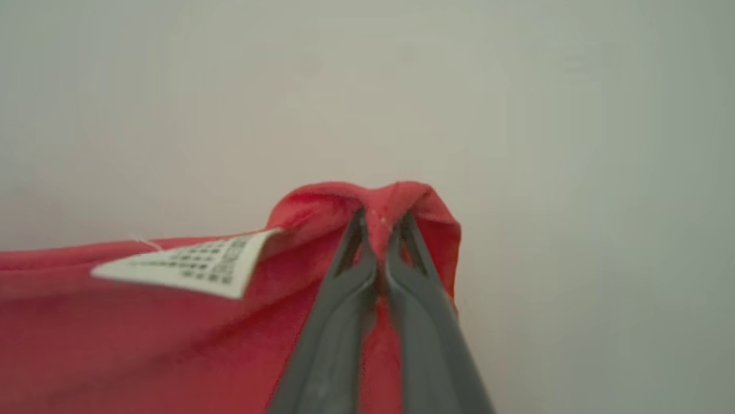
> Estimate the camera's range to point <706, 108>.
Around 8.4 inches
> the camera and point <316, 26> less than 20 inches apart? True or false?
True
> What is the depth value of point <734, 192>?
Around 8.2 inches
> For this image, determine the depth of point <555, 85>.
Around 9.2 inches
